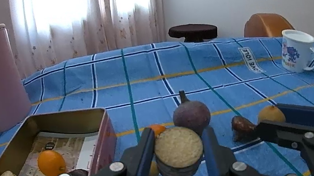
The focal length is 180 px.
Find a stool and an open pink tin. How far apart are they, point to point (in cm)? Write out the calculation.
Stool: at (193, 31), depth ≈ 200.8 cm
Open pink tin: at (66, 118), depth ≈ 22.6 cm
Difference across the image ≈ 77.7 cm
Depth difference = 200.8 - 22.6 = 178.2 cm
Distance = √(difference across the image² + depth difference²) = √(77.7² + 178.2²) = 194.4 cm
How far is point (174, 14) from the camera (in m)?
2.467
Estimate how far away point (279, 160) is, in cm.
17.9
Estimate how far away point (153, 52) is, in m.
0.424
